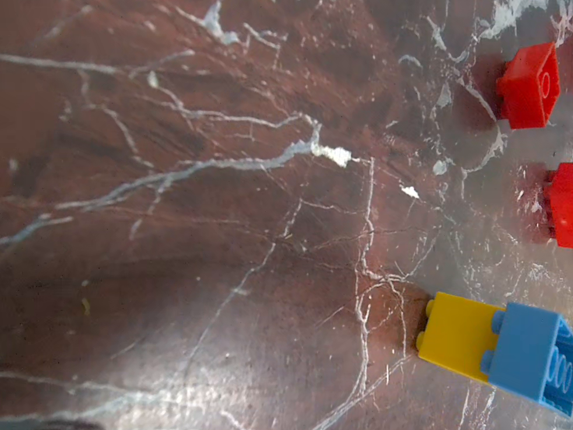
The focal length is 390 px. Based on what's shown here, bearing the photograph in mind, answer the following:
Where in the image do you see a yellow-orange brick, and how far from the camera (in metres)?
[459, 334], 0.173 metres

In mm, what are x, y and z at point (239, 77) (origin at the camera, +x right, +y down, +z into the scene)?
(-13, -36, 114)

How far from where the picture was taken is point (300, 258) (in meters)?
0.135

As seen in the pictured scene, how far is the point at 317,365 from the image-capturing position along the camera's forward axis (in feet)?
0.474

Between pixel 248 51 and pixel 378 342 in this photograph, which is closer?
pixel 248 51

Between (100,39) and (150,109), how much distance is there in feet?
0.054

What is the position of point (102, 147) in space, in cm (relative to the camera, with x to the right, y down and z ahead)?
(-4.1, -1.4, 9.2)

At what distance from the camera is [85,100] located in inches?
3.53

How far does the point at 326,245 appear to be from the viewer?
14.2cm

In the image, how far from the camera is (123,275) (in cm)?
9.7

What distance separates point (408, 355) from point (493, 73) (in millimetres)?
157

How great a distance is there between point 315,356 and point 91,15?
117mm

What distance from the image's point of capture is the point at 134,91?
9.6cm

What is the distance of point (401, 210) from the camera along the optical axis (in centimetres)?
17.2

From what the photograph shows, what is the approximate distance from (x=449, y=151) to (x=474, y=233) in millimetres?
57

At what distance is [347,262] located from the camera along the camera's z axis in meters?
0.151

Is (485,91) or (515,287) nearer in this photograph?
(485,91)

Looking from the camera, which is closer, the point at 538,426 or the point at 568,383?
the point at 568,383
